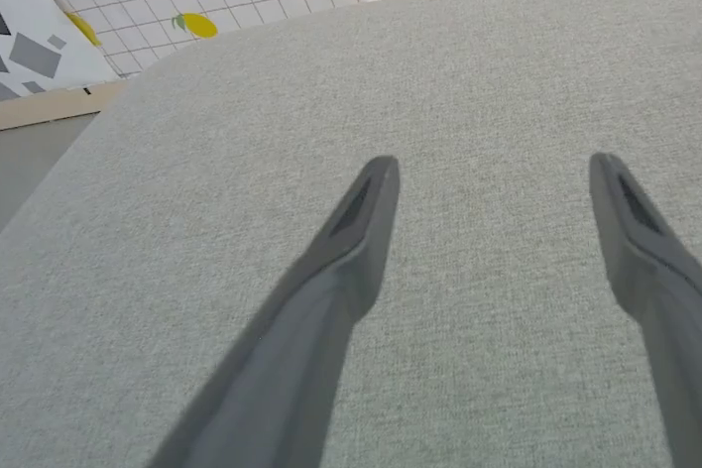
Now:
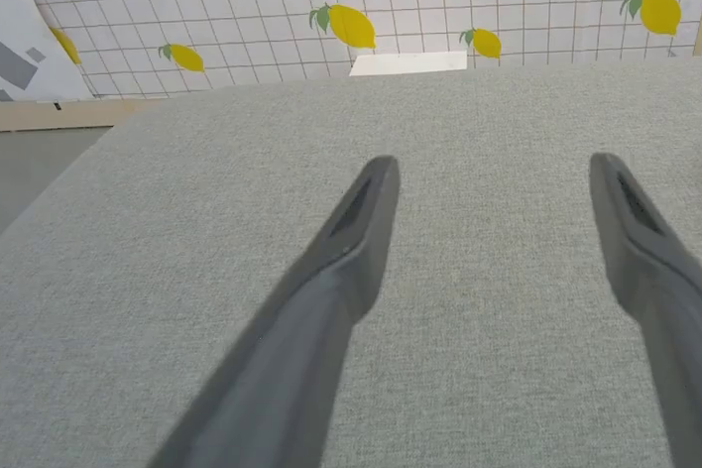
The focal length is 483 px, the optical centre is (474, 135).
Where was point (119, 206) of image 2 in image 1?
[138, 147]
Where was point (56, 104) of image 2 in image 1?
[85, 89]
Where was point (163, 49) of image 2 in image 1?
[176, 19]
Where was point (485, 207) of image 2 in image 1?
[500, 98]
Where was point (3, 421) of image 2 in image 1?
[46, 346]
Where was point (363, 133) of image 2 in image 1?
[369, 48]
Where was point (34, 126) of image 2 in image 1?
[68, 114]
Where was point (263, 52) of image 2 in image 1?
[272, 10]
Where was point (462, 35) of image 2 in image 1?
out of view
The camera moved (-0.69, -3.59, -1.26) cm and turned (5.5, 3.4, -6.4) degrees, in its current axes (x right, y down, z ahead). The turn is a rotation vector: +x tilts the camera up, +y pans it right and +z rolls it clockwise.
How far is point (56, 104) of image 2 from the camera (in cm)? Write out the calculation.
Same point in image 1: (85, 89)
Lens distortion: too large to triangulate
Depth by eye ≈ 102.6 cm
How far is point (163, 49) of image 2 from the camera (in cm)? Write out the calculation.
Same point in image 1: (176, 19)
Lens distortion: small
Without the rotation = (176, 19) rotated by (-5.5, -3.4, 6.4) degrees = (155, 29)
Parallax in y = 29 - 49 = -20 px
Pixels from centre = 29 - 135 = -106 px
Depth = (focal length · move down - pixels from centre · move ahead) / parallax = (483 · (-3.59) - (-106) · (-1.26)) / (-20) = (-1733.97 - 133.56) / (-20) = -1867.53 / (-20) = 93.4 cm
